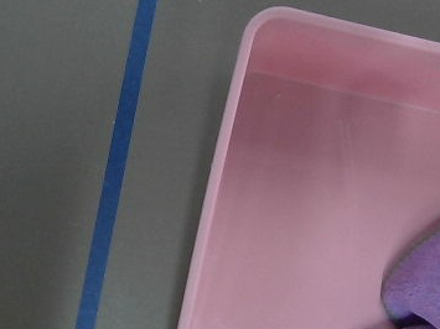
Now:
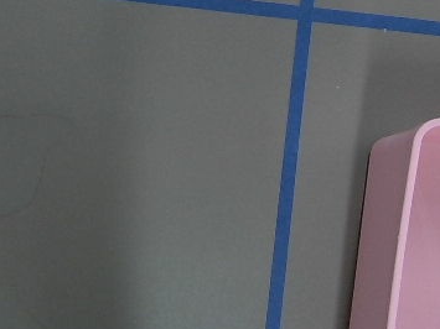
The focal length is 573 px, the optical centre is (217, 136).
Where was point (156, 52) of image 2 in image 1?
out of view
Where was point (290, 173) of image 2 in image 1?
[130, 103]
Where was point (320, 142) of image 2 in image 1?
[171, 67]
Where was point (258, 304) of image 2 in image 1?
[74, 266]
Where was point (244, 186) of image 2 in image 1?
[69, 113]
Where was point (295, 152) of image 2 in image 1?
[138, 77]
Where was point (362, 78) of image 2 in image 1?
out of view
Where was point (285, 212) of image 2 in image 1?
[120, 151]
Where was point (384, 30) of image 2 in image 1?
out of view
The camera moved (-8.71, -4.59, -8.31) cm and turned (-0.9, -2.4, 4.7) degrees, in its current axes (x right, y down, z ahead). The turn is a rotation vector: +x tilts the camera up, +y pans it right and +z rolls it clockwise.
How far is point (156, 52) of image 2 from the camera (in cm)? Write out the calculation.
Match in image 1: out of view, so can't triangulate
Depth ~ 39.3 cm
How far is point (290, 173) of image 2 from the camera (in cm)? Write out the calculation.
Match in image 1: (130, 103)
Lens distortion: small
Without the rotation = (130, 103) rotated by (0.9, 2.4, -4.7) degrees = (152, 100)
Disparity in x = 152 - 290 = -138 px
Pixels from centre = 152 - 217 = -65 px
Depth = (focal length * move right - pixels from centre * move ahead) / disparity = (573 * (-8.71) - (-65) * (-8.31)) / (-138) = (-4990.83 - 540.15) / (-138) = -5530.98 / (-138) = 40.1 cm
